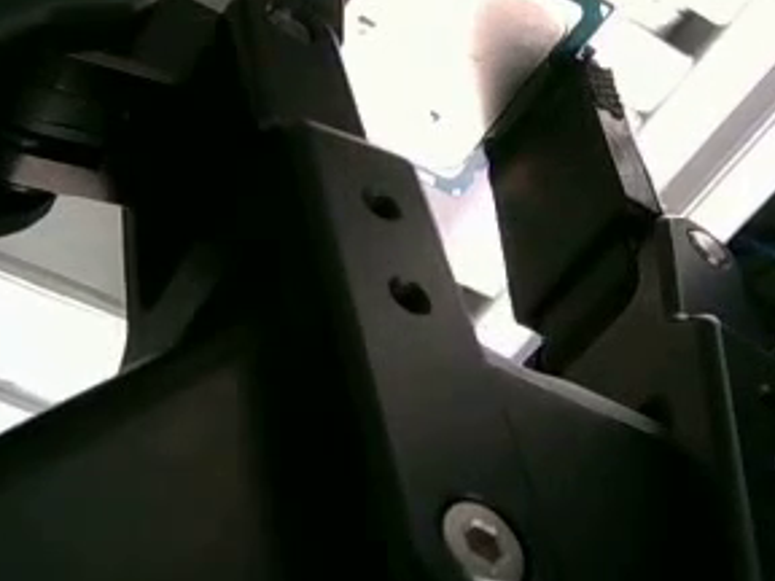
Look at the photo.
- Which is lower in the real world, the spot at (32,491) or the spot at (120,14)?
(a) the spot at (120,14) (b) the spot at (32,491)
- (a) the spot at (120,14)
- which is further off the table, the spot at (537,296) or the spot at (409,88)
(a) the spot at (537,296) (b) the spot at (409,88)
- (a) the spot at (537,296)
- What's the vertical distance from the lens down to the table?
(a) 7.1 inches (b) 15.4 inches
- (a) 7.1 inches
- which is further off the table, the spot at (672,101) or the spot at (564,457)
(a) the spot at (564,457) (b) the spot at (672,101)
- (a) the spot at (564,457)
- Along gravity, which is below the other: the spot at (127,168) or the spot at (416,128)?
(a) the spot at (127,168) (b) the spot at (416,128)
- (b) the spot at (416,128)
